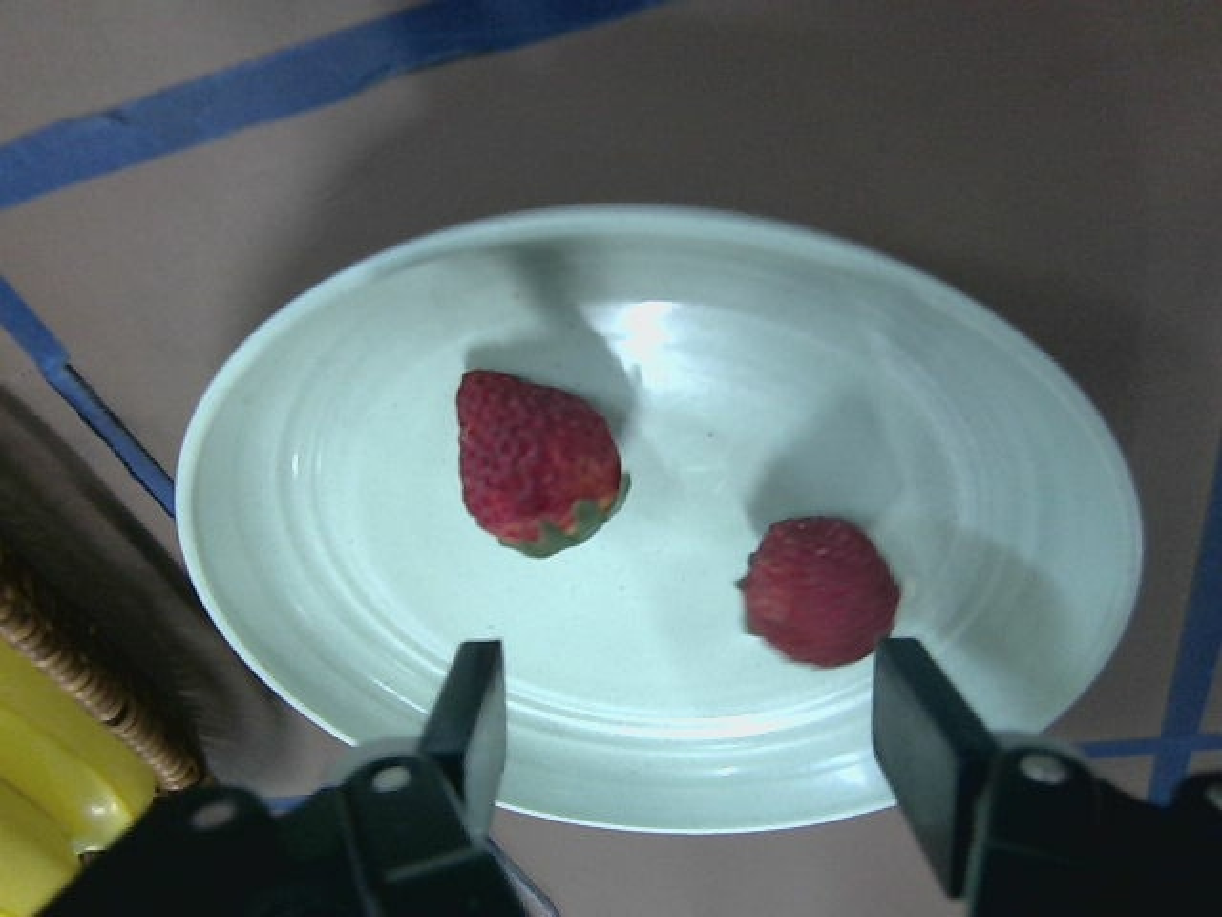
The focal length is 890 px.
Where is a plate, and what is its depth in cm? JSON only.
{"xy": [991, 476], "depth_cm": 17.3}
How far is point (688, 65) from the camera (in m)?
0.14
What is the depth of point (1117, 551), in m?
0.17
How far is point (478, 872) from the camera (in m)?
0.09
